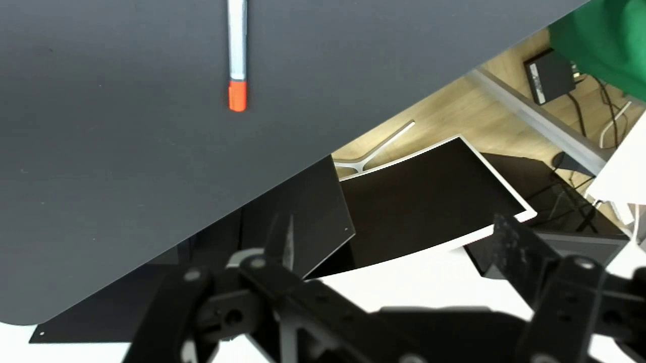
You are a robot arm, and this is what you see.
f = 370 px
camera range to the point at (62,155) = 44.6 centimetres
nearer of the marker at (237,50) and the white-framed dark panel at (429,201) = the marker
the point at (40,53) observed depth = 37.8 centimetres
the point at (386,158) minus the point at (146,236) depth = 112.9 centimetres
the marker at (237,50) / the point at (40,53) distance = 20.0 centimetres
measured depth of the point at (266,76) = 42.1 centimetres
